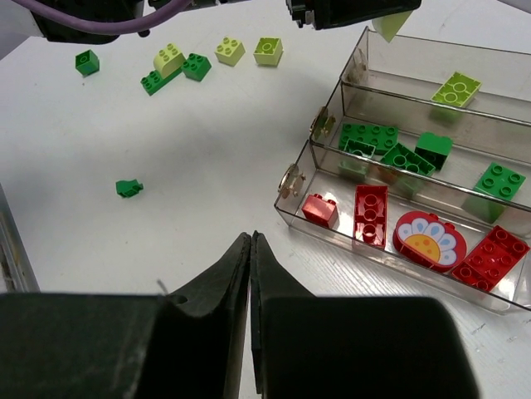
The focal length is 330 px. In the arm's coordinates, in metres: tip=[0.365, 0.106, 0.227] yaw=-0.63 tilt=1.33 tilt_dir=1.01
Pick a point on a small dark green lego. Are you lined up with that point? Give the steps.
Small dark green lego: pixel (196, 66)
Where the gripper would land if lowered vertically: (309, 303)
Gap right in the picture: about -0.150 m
Gap up in the picture: about 0.338 m
Picture right, in the arm's axes = (cos(yaw), sin(yaw)) = (cos(-0.63), sin(-0.63)) = (0.808, -0.589)
Picture up, in the arm's axes = (-sin(yaw), cos(yaw)) = (0.589, 0.808)
Move = gap right * picture right + gap up * picture up = -0.150 * (0.808, -0.589) + 0.338 * (0.589, 0.808) = (0.078, 0.361) m
Goal = tip + move = (0.365, 0.106) + (0.078, 0.361) = (0.443, 0.467) m
Distance to move = sqrt(0.078^2 + 0.361^2) = 0.369 m
Lined up (within 0.02 m)? 0.369 >= 0.02, so no
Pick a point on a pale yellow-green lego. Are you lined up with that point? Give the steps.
Pale yellow-green lego: pixel (170, 58)
Where the gripper would land if lowered vertically: (309, 303)
Gap right in the picture: about -0.192 m
Gap up in the picture: about 0.358 m
Picture right, in the arm's axes = (cos(yaw), sin(yaw)) = (cos(-0.63), sin(-0.63)) = (0.808, -0.589)
Picture up, in the arm's axes = (-sin(yaw), cos(yaw)) = (0.589, 0.808)
Move = gap right * picture right + gap up * picture up = -0.192 * (0.808, -0.589) + 0.358 * (0.589, 0.808) = (0.056, 0.402) m
Goal = tip + move = (0.365, 0.106) + (0.056, 0.402) = (0.421, 0.508) m
Distance to move = sqrt(0.056^2 + 0.402^2) = 0.406 m
Lined up (within 0.02 m)? 0.406 >= 0.02, so no
